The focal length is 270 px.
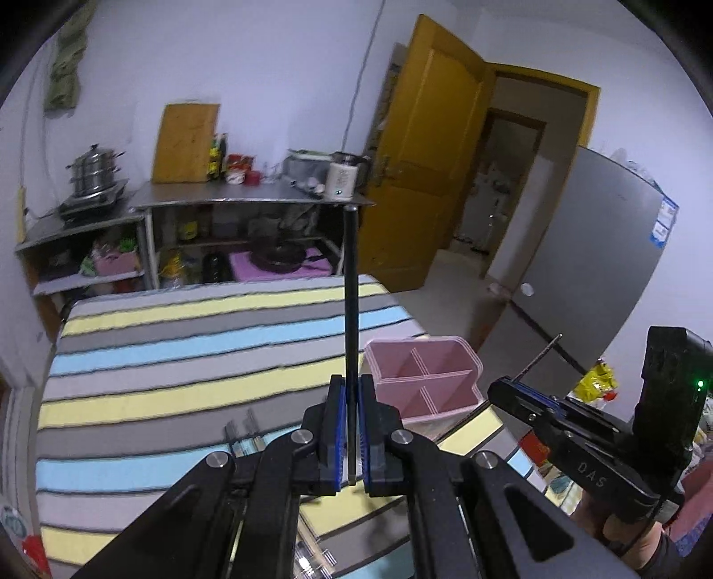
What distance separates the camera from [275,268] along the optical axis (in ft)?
4.37

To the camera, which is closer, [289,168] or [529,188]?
[289,168]

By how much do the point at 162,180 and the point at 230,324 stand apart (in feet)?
3.94

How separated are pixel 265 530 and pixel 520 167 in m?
3.91

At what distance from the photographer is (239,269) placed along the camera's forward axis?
1.31 metres

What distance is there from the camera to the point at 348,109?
4.461 ft

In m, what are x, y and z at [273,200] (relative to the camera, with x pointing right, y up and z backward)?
(-0.343, 0.479, -1.080)

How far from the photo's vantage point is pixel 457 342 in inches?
14.01

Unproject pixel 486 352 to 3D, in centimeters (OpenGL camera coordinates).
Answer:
(64.4, -20.0, -120.2)

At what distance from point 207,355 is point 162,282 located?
109.5 centimetres

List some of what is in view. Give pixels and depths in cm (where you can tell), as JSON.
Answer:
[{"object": "yellow door", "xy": [424, 156], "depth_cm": 143.7}, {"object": "steel kitchen rack", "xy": [250, 201], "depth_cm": 103.0}, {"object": "long black chopstick", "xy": [352, 290]}, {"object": "striped cloth", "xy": [178, 356], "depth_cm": 37.4}]

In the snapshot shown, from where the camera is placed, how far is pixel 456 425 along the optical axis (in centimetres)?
40.0

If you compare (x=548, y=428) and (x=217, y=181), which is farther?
(x=217, y=181)

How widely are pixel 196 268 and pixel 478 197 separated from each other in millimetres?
3476

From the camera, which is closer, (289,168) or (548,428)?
(548,428)

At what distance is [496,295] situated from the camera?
2.56 metres

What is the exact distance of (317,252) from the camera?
1583 millimetres

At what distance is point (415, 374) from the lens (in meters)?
0.33
